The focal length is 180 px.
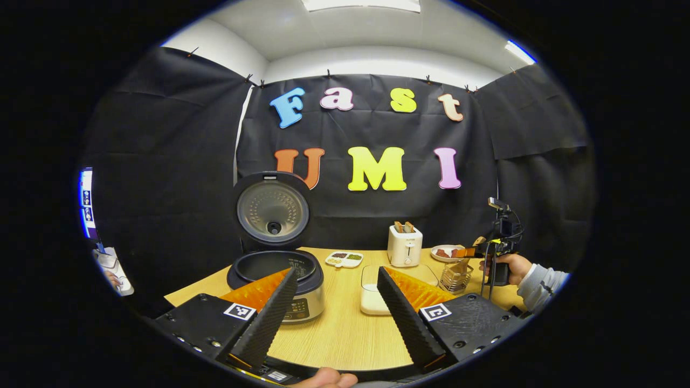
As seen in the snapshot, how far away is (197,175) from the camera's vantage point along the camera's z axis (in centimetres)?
69.6

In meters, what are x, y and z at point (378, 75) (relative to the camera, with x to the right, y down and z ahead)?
(0.243, -0.974, 0.926)

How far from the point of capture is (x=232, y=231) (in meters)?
0.927

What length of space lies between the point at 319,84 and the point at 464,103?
1.025m

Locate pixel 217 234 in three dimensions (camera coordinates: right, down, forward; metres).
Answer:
(-0.780, 0.269, 0.823)

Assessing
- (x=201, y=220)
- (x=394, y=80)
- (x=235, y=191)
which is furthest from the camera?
(x=394, y=80)

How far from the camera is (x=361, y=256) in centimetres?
73.9

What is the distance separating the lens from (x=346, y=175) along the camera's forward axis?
96.2 cm

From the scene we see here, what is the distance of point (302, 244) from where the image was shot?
1.533ft

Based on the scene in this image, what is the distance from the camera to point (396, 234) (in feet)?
2.085

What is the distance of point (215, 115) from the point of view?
28.40 inches

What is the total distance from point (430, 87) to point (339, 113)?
2.338ft

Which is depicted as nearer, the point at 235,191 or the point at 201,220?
the point at 235,191

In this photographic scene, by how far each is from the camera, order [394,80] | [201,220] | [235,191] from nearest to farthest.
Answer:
[235,191]
[201,220]
[394,80]

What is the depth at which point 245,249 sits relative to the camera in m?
1.006

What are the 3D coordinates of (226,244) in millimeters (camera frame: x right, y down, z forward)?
(-757, 355, 871)

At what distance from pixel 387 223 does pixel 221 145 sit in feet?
3.743

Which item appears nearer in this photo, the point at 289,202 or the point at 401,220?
the point at 289,202

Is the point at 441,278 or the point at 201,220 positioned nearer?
the point at 441,278

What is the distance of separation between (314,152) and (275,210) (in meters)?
0.635

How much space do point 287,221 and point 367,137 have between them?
0.745 meters

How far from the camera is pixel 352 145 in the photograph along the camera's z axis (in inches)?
37.73

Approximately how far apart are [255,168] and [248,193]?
0.692m
